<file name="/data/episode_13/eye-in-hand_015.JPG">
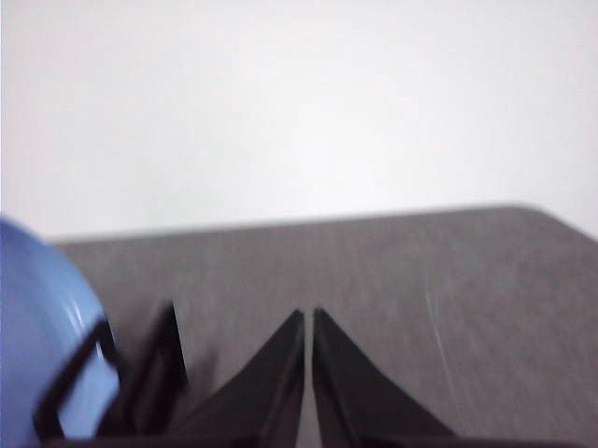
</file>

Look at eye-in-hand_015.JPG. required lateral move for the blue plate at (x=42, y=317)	left
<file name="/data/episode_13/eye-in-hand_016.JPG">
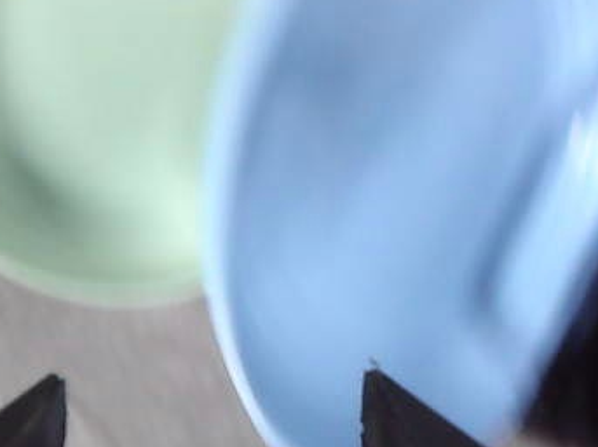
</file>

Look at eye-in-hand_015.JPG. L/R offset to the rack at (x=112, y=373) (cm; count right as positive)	-16
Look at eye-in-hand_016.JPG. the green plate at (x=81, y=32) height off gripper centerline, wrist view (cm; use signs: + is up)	3
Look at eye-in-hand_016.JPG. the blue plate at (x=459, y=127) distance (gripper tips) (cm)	16
